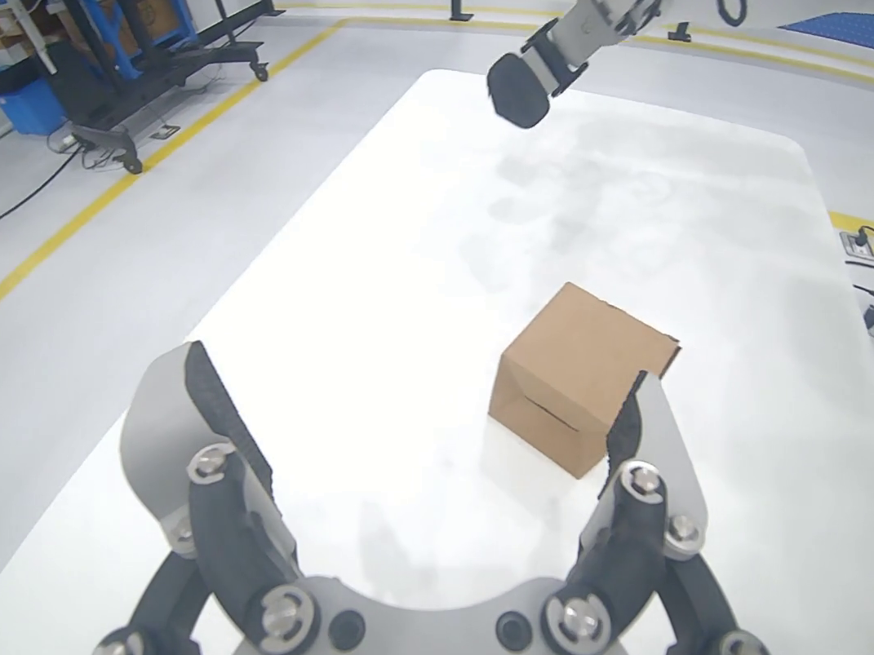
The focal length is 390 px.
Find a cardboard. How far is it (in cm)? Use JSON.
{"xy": [566, 377], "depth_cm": 22.4}
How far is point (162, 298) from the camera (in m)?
1.233
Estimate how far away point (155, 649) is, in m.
0.062
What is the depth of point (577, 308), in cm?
25.1
